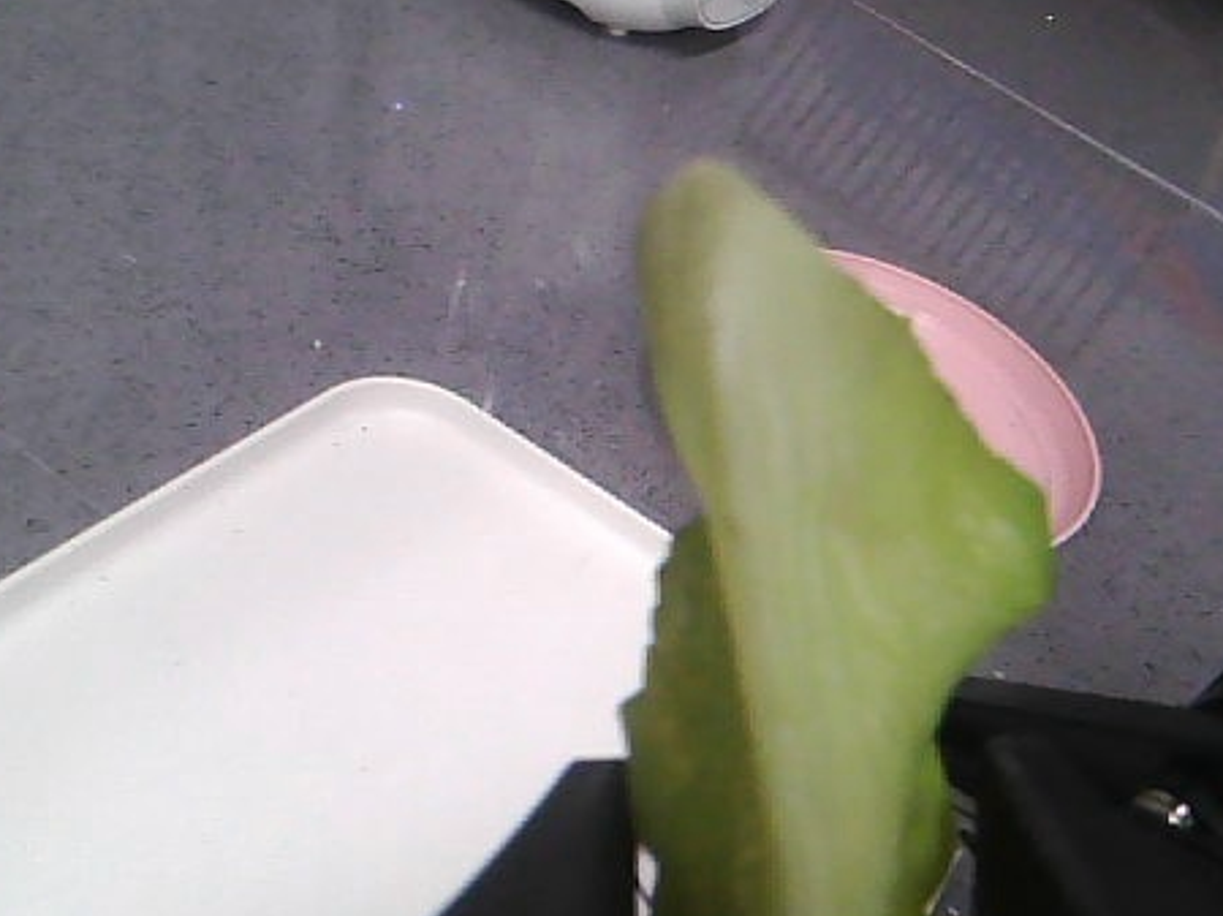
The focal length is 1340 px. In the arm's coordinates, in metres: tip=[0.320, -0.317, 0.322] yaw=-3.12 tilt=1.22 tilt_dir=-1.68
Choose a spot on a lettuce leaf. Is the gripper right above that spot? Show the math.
Lettuce leaf: at (803, 667)
Where the gripper would land: (798, 841)
Offset right in the image ≈ -0.008 m
Offset up in the image ≈ -0.002 m
Image right, in the arm's axes = (cos(yaw), sin(yaw)) = (cos(-3.12), sin(-3.12)) = (-1.000, -0.022)
Image up, in the arm's axes = (-sin(yaw), cos(yaw)) = (0.022, -1.000)
Move = offset right × image right + offset up × image up = -0.008 × (-1.000, -0.022) + (-0.002) × (0.022, -1.000) = (0.008, 0.002) m
New position = tip + move = (0.320, -0.317) + (0.008, 0.002) = (0.328, -0.315) m
Distance to move = √(0.008² + 0.002²) = 0.008 m
Lined up (within 0.02 m)? 0.008 < 0.02, so yes
